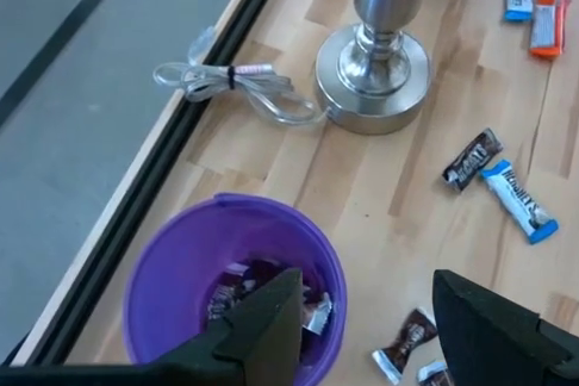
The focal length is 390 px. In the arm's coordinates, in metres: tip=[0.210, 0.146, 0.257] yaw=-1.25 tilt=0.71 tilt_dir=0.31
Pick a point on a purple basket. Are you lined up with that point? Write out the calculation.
Purple basket: at (176, 268)
Spot straight below the gripper: (345, 338)
Error right in the picture ≈ -0.132 m
Error up in the picture ≈ 0.048 m
Picture right, in the arm's axes = (cos(yaw), sin(yaw)) = (cos(-1.25), sin(-1.25)) = (0.315, -0.949)
Picture up, in the arm's axes = (-sin(yaw), cos(yaw)) = (0.949, 0.315)
Move = error right × picture right + error up × picture up = -0.132 × (0.315, -0.949) + 0.048 × (0.949, 0.315) = (0.004, 0.140) m
New position = tip + move = (0.210, 0.146) + (0.004, 0.140) = (0.214, 0.286) m
Length of the move = √(0.004² + 0.140²) = 0.140 m
Lined up (within 0.02 m)? 0.140 ≥ 0.02, so no
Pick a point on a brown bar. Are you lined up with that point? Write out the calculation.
Brown bar: at (472, 159)
Spot straight below the gripper: (345, 338)
Error right in the picture ≈ 0.137 m
Error up in the picture ≈ 0.180 m
Picture right, in the arm's axes = (cos(yaw), sin(yaw)) = (cos(-1.25), sin(-1.25)) = (0.315, -0.949)
Picture up, in the arm's axes = (-sin(yaw), cos(yaw)) = (0.949, 0.315)
Move = error right × picture right + error up × picture up = 0.137 × (0.315, -0.949) + 0.180 × (0.949, 0.315) = (0.214, -0.073) m
New position = tip + move = (0.210, 0.146) + (0.214, -0.073) = (0.424, 0.073) m
Length of the move = √(0.214² + (-0.073)²) = 0.226 m
Lined up (within 0.02 m)? 0.226 ≥ 0.02, so no
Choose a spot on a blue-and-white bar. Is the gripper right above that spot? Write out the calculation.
Blue-and-white bar: at (520, 199)
Spot straight below the gripper: (345, 338)
Error right in the picture ≈ 0.180 m
Error up in the picture ≈ 0.134 m
Picture right, in the arm's axes = (cos(yaw), sin(yaw)) = (cos(-1.25), sin(-1.25)) = (0.315, -0.949)
Picture up, in the arm's axes = (-sin(yaw), cos(yaw)) = (0.949, 0.315)
Move = error right × picture right + error up × picture up = 0.180 × (0.315, -0.949) + 0.134 × (0.949, 0.315) = (0.184, -0.129) m
New position = tip + move = (0.210, 0.146) + (0.184, -0.129) = (0.394, 0.017) m
Length of the move = √(0.184² + (-0.129)²) = 0.225 m
Lined up (within 0.02 m)? 0.225 ≥ 0.02, so no
